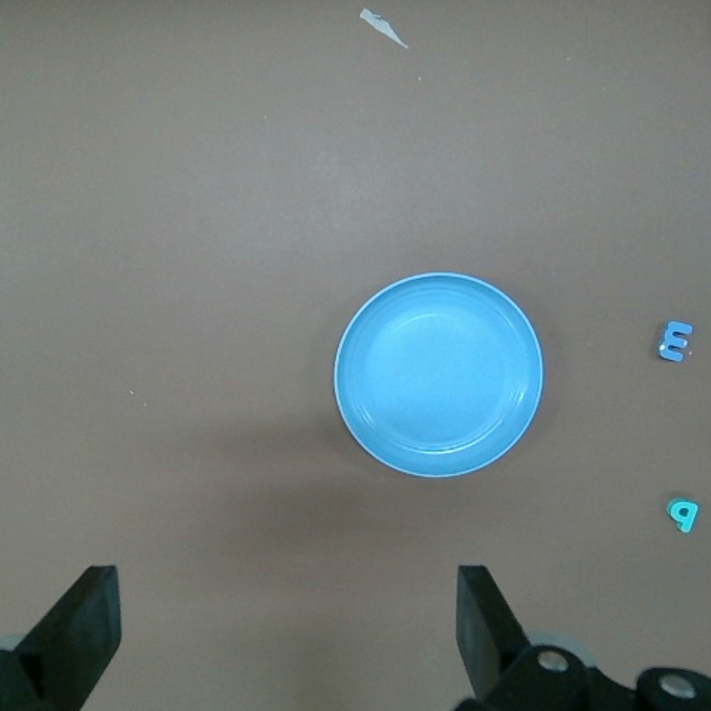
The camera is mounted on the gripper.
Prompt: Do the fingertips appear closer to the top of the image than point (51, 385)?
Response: No.

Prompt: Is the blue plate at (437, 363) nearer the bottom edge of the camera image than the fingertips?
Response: No.

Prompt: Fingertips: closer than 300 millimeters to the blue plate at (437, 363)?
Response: No.

